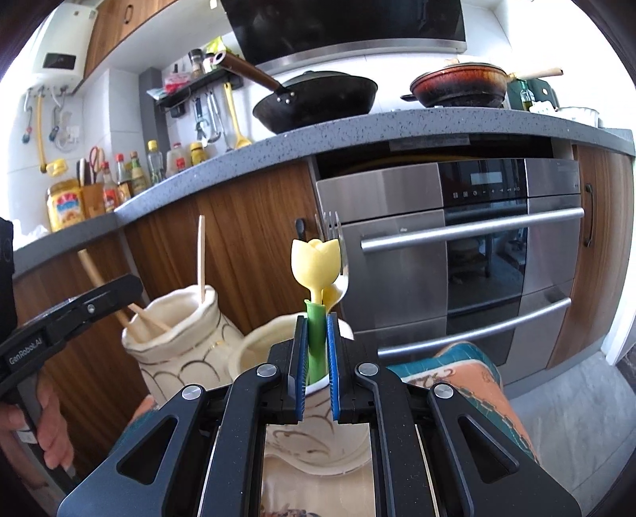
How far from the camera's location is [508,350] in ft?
1.445

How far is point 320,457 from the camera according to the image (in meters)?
0.126

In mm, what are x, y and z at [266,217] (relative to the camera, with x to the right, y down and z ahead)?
(-88, -76, 403)

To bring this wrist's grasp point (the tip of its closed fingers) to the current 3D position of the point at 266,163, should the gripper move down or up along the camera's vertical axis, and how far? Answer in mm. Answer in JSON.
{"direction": "up", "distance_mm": 187}

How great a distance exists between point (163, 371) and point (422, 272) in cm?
40.2

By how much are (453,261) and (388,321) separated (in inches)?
6.61

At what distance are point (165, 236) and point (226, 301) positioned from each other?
193 millimetres

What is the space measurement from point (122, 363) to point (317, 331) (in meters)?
0.553

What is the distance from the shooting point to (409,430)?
50 millimetres

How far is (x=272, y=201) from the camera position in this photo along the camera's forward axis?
39.3cm

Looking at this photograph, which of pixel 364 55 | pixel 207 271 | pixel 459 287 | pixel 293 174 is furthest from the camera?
pixel 364 55

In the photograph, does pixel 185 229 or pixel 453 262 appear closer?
pixel 453 262

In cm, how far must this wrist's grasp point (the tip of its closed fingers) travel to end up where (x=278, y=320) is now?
5.8

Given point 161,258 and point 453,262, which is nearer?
point 453,262

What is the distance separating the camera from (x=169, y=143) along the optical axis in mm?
904

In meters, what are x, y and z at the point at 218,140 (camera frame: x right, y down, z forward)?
(-0.413, -0.507, 0.867)

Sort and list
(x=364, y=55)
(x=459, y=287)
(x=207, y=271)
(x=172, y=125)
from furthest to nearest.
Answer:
(x=172, y=125) → (x=364, y=55) → (x=207, y=271) → (x=459, y=287)

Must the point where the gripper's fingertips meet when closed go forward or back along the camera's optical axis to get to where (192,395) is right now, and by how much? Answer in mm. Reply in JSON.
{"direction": "back", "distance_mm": 66}

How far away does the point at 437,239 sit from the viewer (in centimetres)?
33.7

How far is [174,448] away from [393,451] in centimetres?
5.6

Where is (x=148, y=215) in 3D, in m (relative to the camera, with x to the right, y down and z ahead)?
(-0.367, -0.102, 0.428)

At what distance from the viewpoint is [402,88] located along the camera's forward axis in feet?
2.426

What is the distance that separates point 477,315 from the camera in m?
0.426

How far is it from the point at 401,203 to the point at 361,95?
14.45 inches

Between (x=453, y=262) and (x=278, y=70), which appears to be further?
(x=278, y=70)

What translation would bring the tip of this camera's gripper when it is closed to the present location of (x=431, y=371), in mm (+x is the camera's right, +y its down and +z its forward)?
(120, 79, 94)

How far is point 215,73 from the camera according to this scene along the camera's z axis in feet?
2.278
